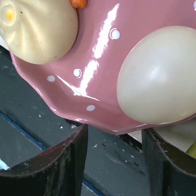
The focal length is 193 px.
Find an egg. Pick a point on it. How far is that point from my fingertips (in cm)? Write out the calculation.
Where the fingertips would meet: at (114, 128), depth ≈ 14.9 cm
Egg: at (169, 74), depth ≈ 8.8 cm
Forward = object depth - fingertip depth = 8.8 - 14.9 = -6.1 cm
Right of the fingertips ≈ 2.6 cm
Down from the fingertips ≈ -3.3 cm
Total distance = √(forward² + right² + down²) = √((-6.1)² + 2.6² + (-3.3)²) = 7.4 cm
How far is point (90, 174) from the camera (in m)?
0.179
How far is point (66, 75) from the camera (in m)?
0.158
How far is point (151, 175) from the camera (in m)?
0.105
